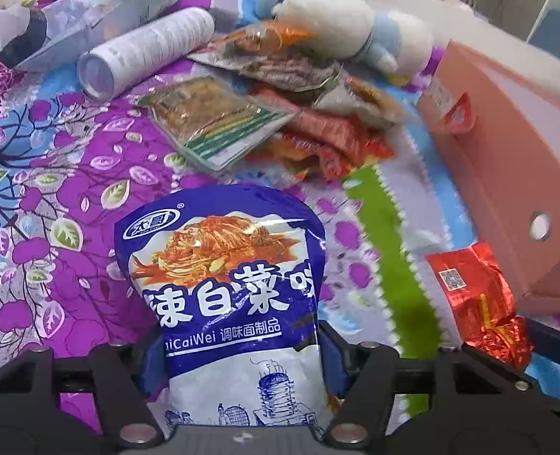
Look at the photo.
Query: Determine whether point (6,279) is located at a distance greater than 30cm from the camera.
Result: no
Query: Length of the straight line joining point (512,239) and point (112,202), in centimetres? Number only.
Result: 31.9
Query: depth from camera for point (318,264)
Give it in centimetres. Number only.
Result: 15.5
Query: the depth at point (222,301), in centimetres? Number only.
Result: 13.5
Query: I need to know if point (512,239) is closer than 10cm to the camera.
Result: no
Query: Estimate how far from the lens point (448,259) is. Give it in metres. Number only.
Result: 0.201
